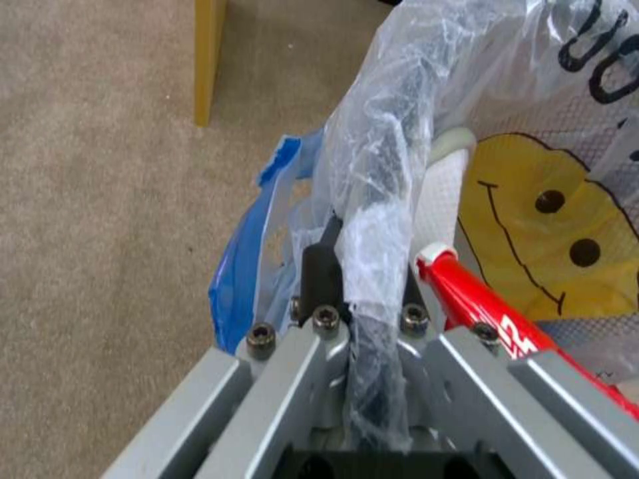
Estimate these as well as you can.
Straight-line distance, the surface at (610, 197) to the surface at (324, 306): 7.3 inches.
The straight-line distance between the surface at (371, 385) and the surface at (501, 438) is 1.4 inches.
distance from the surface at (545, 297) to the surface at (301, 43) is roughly 29.8 inches
